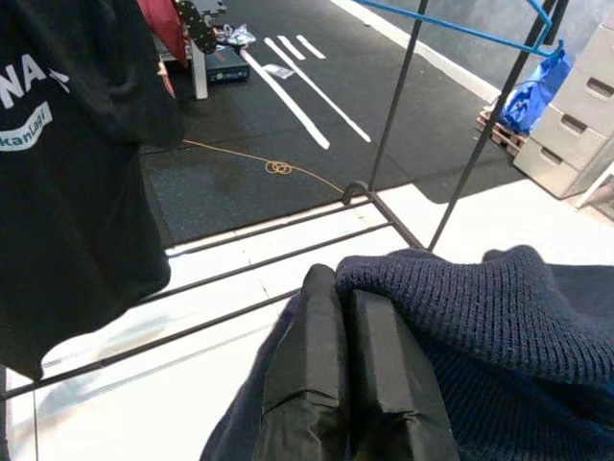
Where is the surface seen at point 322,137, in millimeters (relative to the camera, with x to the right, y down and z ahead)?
(45, -359, 1543)

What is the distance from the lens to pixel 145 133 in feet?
1.661

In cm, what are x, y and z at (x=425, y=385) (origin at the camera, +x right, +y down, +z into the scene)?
(1.9, 2.6, 6.4)

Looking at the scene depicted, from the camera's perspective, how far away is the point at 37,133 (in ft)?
1.379

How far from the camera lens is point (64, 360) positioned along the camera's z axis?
83.8cm

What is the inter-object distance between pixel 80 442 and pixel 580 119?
6.016 feet

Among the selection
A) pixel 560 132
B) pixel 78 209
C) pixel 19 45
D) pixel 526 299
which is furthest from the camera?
pixel 560 132

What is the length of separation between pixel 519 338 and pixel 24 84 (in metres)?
0.482

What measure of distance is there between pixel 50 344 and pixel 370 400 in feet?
2.150

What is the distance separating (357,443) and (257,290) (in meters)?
0.980

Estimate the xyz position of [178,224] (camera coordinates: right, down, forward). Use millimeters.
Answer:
(-387, -11, 1130)

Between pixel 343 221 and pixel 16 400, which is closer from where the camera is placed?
pixel 16 400

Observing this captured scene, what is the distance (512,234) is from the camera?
4.460 feet

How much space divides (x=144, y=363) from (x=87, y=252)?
0.410 meters

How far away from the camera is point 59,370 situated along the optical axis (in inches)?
32.35

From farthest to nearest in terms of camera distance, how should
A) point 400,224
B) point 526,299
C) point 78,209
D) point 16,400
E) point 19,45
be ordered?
point 400,224, point 16,400, point 78,209, point 19,45, point 526,299

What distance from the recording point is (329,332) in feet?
0.241

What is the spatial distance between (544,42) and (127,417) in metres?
1.082

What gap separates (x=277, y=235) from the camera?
3.830ft

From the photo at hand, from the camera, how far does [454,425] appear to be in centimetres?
8.7

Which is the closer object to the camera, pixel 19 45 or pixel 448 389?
pixel 448 389

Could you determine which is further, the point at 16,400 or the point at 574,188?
the point at 574,188

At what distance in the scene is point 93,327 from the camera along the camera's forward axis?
624mm
